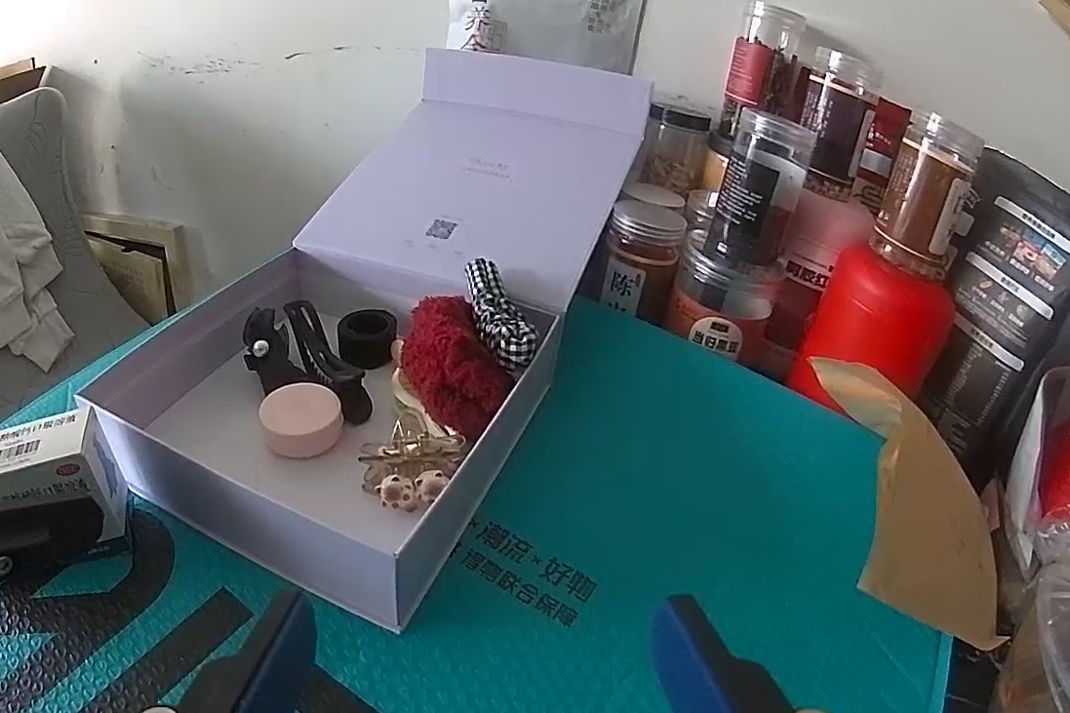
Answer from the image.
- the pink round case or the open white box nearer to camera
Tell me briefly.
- I'd say the open white box.
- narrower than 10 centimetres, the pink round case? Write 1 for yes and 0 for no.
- 1
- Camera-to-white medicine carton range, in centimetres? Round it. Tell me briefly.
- I'd estimate 23 centimetres.
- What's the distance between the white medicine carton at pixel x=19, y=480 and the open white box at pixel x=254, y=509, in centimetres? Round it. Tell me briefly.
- ~13 centimetres
